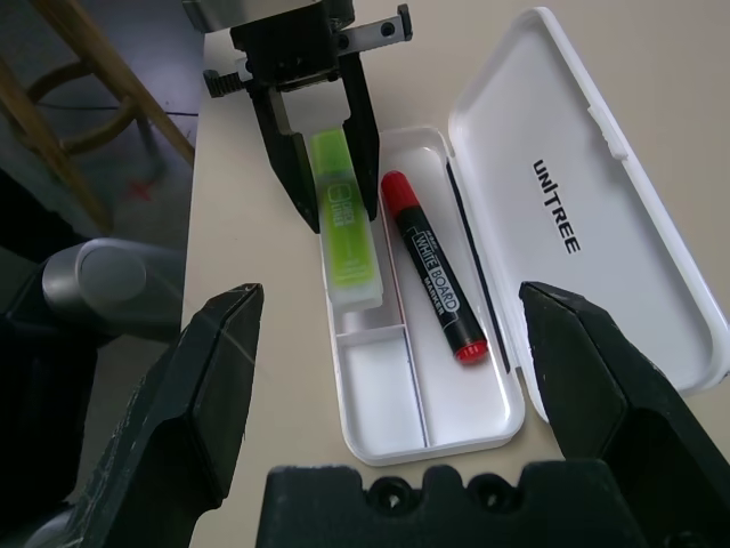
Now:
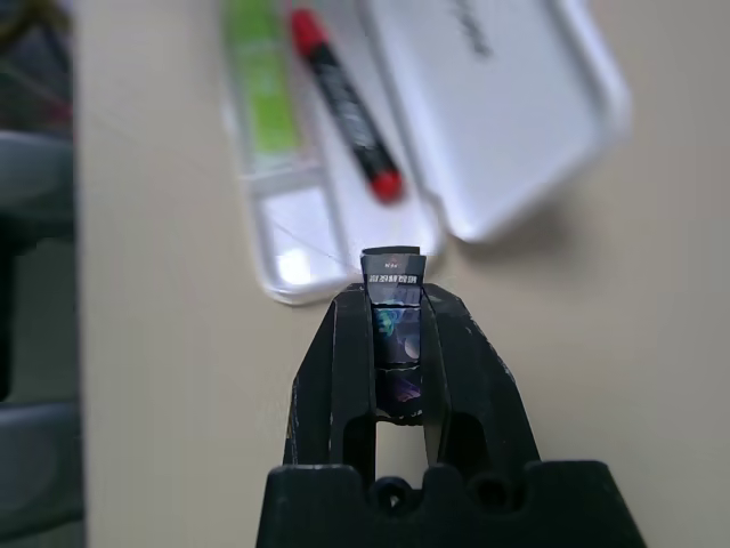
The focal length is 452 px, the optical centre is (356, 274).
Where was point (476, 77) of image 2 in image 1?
[566, 268]
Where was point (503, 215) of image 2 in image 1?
hidden
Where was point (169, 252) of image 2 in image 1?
[257, 399]
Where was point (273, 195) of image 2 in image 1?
[359, 348]
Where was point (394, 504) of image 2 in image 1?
on the gripper
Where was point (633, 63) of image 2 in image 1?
[714, 242]
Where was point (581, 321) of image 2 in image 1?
hidden
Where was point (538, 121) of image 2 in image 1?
[635, 333]
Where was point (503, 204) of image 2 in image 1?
hidden
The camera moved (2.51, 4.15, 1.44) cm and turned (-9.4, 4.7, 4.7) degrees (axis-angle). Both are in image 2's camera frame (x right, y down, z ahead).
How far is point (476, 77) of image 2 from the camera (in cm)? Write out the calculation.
Same point in image 1: (566, 268)
Lens distortion: small
Without the rotation = (566, 268) rotated by (9.4, -4.7, -4.7) degrees = (522, 179)
Disparity in y = 179 - 77 = 102 px
Pixels from centre = 179 - 274 = -95 px
Depth = (focal length * move down - pixels from centre * move ahead) / disparity = (452 * 4.15 - (-95) * 1.44) / 102 = (1875.8 - (-136.8)) / 102 = 2012.6 / 102 = 19.7 cm
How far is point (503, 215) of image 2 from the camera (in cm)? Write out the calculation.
Same point in image 1: hidden, so can't triangulate
Estimated depth ~ 17.8 cm
